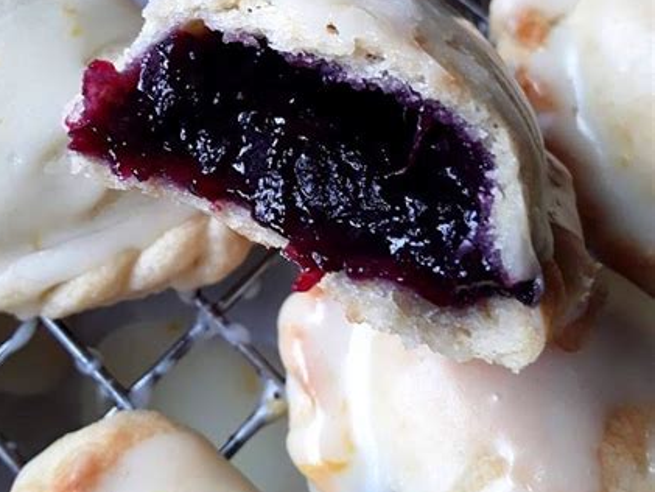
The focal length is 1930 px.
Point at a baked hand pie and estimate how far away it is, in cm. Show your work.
Position in the image: (349, 153)
Edge pixels: (139, 36), (582, 279)
Apparent size = sqrt((582 - 139)**2 + (279 - 36)**2) = 505 px
True size ~ 6.3 cm
Depth = focal length * true size / apparent size = 1930 * 6.3 / 505 = 24.1 cm
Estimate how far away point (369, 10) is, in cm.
23.0
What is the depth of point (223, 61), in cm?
24.4
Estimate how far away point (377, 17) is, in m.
0.23
